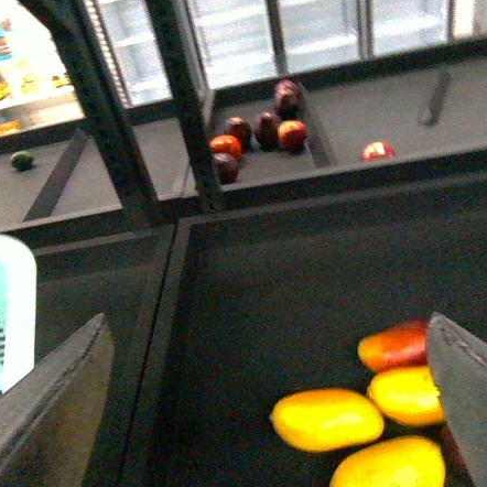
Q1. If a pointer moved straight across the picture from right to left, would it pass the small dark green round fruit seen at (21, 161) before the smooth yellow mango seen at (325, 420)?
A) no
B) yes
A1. A) no

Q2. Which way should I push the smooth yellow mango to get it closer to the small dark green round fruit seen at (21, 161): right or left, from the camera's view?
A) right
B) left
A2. B) left

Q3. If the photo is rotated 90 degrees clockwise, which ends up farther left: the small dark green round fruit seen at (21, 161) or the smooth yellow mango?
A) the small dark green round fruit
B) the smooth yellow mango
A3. B) the smooth yellow mango

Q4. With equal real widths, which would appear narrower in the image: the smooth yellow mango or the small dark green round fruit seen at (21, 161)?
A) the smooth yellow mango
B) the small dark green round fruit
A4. B) the small dark green round fruit

